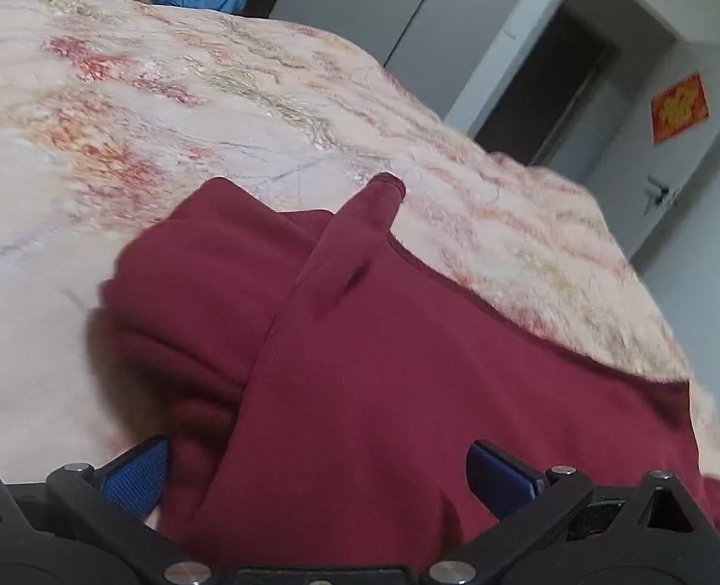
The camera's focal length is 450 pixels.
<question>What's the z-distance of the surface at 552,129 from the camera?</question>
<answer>around 397.6 cm</answer>
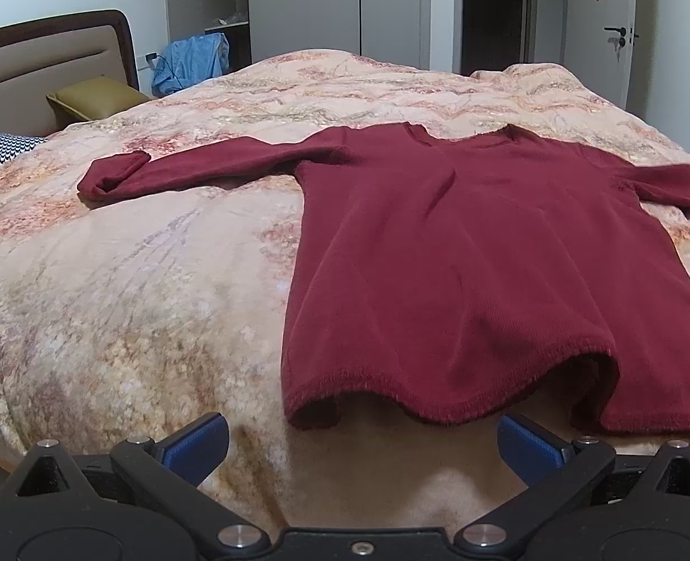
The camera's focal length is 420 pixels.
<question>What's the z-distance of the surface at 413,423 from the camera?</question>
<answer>around 20.1 cm</answer>
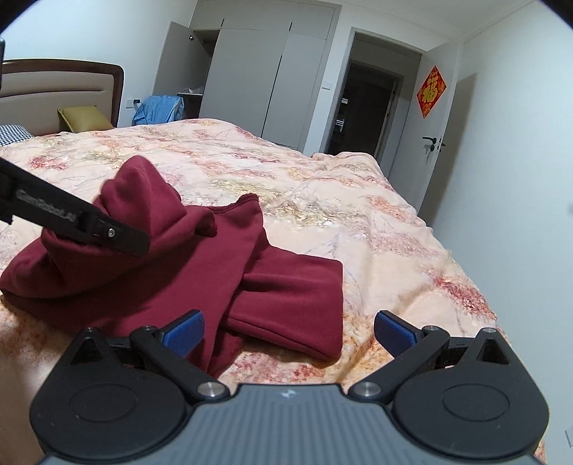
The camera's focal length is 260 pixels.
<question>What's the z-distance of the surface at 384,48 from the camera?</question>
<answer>around 239.9 cm</answer>
